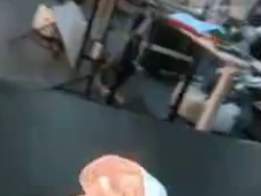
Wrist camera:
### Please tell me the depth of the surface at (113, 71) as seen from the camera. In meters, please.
2.60 m from the camera.

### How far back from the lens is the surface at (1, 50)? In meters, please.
Somewhere near 3.30 m.

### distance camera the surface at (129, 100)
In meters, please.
3.30 m, roughly.

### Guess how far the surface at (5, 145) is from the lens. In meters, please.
Depth: 0.45 m.

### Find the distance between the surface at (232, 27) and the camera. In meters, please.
Depth: 3.10 m.

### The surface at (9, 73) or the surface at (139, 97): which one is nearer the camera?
The surface at (9, 73) is in front.

